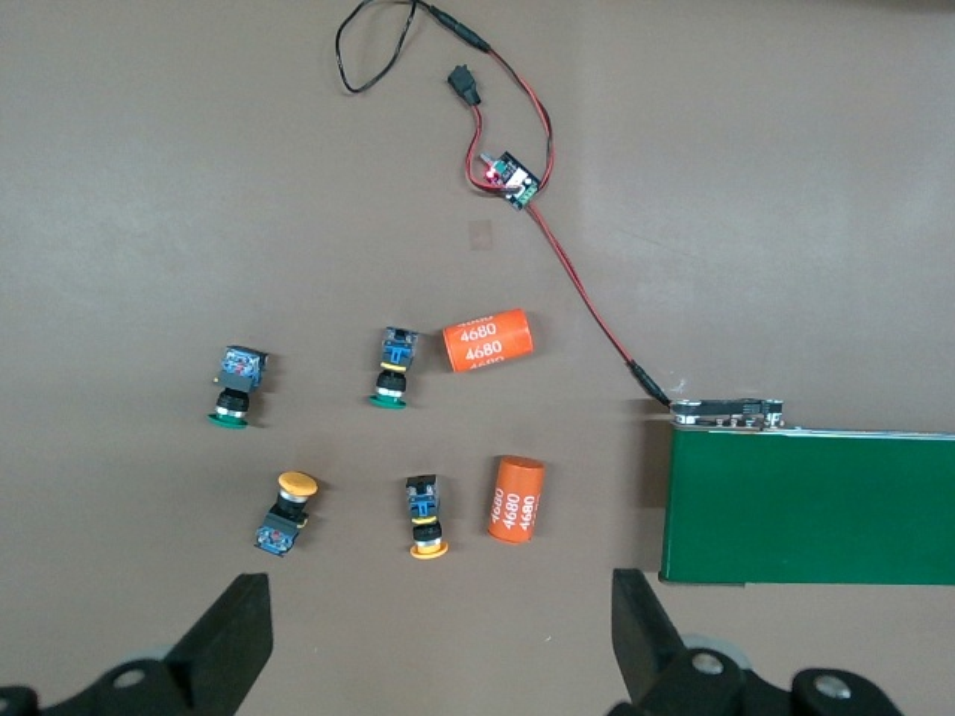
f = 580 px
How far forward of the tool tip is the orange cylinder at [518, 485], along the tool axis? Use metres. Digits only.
0.398
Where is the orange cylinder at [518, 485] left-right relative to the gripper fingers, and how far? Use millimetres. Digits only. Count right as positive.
45
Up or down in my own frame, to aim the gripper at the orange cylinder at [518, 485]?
down
